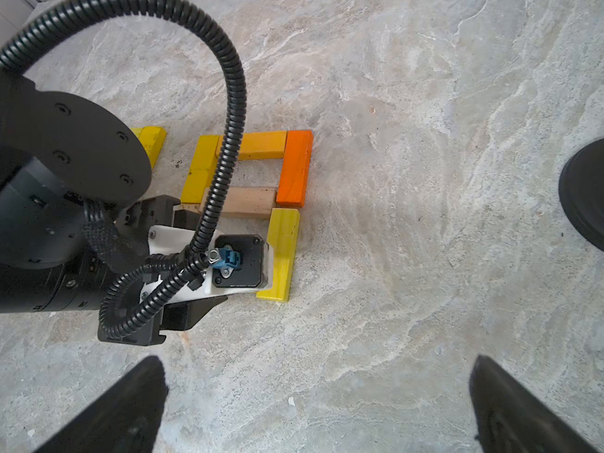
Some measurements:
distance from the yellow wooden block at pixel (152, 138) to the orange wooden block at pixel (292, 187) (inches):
8.4
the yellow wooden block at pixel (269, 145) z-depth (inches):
14.9
